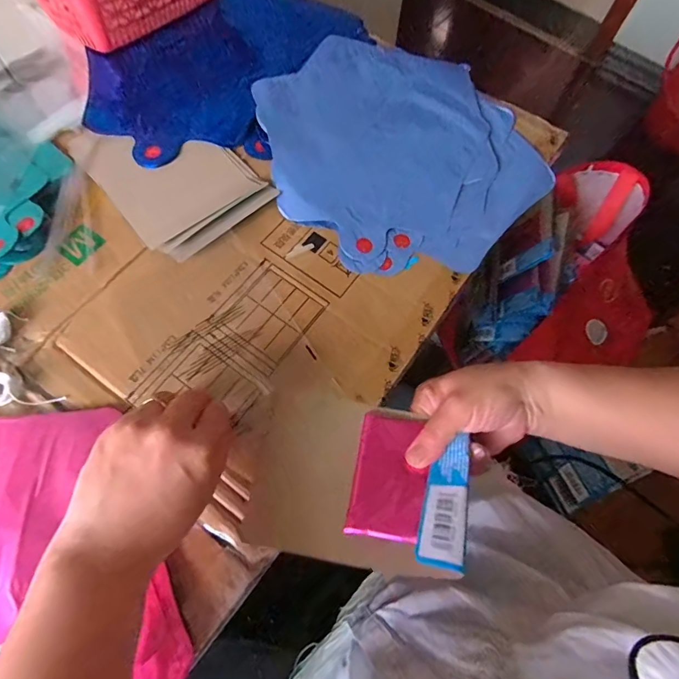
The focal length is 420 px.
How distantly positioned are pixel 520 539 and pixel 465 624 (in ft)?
0.386

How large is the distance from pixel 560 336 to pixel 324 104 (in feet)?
1.696

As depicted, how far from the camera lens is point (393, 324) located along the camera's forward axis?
1.204 ft

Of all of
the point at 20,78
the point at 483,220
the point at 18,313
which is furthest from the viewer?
the point at 20,78

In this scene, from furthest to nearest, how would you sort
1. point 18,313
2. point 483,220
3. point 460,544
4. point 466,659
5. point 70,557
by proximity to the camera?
point 483,220 > point 18,313 > point 466,659 > point 460,544 > point 70,557

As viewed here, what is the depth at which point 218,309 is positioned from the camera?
36.0 centimetres

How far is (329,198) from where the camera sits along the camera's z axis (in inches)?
15.61

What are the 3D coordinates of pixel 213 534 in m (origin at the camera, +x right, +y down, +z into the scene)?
(-0.088, 0.136, 0.298)

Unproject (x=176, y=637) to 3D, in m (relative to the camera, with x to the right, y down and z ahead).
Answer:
(-0.104, 0.190, 0.273)

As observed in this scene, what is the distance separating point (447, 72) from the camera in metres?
0.473

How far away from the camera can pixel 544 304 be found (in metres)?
0.601

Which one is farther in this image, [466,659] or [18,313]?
[18,313]

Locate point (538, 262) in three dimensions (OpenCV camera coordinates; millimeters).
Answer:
(279, -108, 592)

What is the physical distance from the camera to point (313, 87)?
1.444 feet

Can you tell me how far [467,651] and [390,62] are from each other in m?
0.564

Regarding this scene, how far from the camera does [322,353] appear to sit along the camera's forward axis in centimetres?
35.1

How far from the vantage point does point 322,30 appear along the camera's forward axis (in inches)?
18.52

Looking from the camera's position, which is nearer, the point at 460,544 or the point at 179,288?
the point at 460,544

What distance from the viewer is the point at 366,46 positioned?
0.476 metres

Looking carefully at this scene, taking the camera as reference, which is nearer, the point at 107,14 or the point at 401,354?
the point at 401,354

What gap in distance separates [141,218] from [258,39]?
257 millimetres

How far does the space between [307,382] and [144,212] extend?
0.732ft

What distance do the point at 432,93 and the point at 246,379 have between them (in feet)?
1.197
